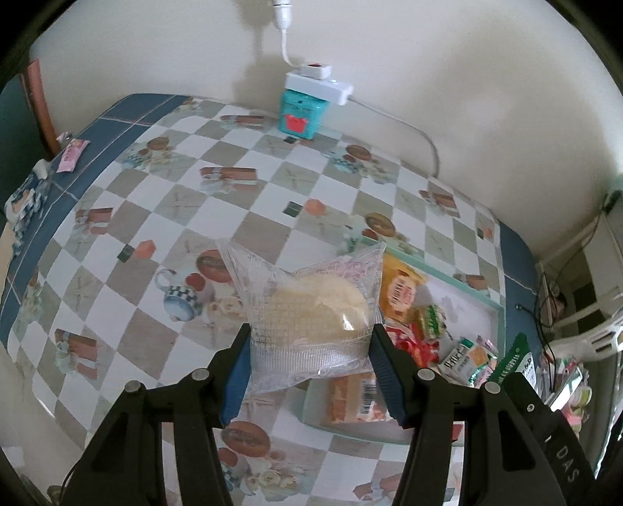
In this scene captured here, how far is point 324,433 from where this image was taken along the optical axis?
0.701 ft

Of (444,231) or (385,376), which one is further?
(444,231)

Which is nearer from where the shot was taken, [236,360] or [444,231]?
[236,360]

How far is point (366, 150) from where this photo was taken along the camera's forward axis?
431 millimetres

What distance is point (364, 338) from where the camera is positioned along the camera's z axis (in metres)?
0.108

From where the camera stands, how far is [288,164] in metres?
0.369

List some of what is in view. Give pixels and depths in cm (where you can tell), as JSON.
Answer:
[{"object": "teal box", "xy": [300, 117], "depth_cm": 36.4}, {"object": "small pink packet", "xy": [72, 155]}, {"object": "tray", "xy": [460, 280]}, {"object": "table", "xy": [156, 234], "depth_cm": 26.9}, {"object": "clear bread bag", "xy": [308, 311]}]

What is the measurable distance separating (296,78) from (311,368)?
422 millimetres

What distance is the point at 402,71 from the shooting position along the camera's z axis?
0.290 meters

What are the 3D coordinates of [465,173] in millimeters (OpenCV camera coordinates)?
(339, -207, 414)

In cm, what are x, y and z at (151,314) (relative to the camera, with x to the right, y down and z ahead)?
(-18.2, 5.3, 22.8)

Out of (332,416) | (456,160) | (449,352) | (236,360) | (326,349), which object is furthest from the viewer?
(456,160)

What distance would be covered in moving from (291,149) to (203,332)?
1.078 ft

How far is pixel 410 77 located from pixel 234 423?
565 millimetres

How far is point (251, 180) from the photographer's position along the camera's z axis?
338 millimetres

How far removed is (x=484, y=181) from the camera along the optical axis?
15.98 inches

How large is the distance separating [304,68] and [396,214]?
0.295 meters

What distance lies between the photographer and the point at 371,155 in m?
0.427
